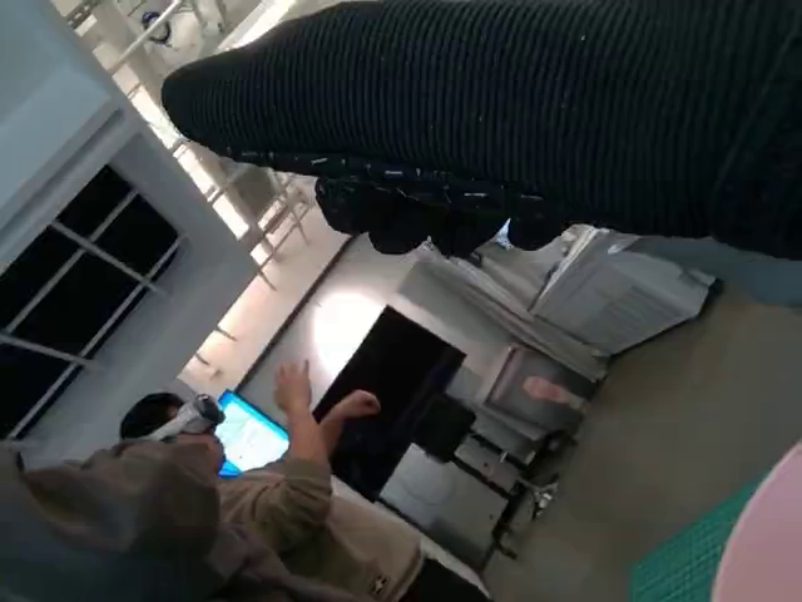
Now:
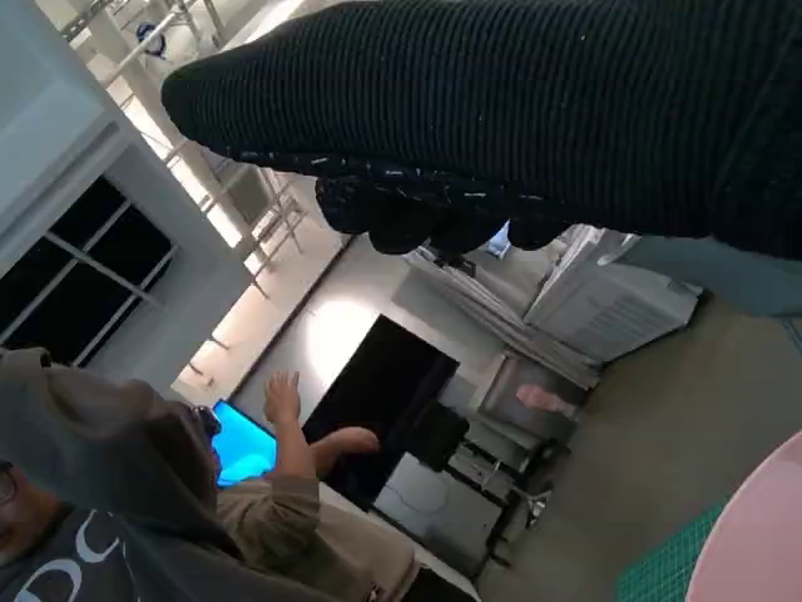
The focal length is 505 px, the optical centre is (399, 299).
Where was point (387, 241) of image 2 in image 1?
on the gripper
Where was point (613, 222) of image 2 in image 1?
on the gripper
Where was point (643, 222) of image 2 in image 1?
on the gripper
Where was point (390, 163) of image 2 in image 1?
on the gripper
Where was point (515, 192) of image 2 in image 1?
on the gripper
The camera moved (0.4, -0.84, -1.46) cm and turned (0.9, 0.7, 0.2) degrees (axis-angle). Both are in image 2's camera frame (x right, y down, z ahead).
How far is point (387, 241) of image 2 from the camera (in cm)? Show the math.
Match in image 1: it moves with the camera, so can't triangulate
Depth ≈ 12.6 cm
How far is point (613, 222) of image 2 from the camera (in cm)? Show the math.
Match in image 1: it moves with the camera, so can't triangulate
Depth ≈ 6.3 cm
